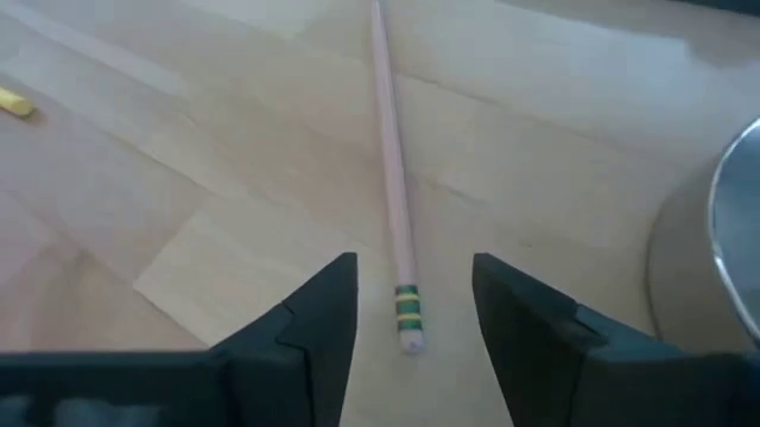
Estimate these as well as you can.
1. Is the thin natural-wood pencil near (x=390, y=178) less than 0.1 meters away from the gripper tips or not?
Yes
